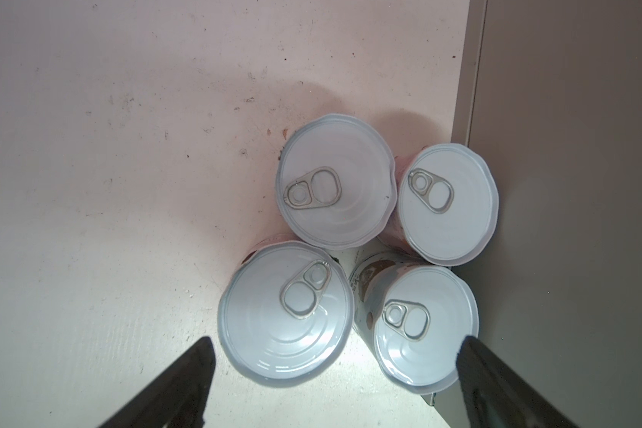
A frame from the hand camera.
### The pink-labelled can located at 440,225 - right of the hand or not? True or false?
true

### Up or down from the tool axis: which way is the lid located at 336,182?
Up.

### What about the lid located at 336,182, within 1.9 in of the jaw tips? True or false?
false

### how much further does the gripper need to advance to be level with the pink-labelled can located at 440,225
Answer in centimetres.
Approx. 8.2 cm.

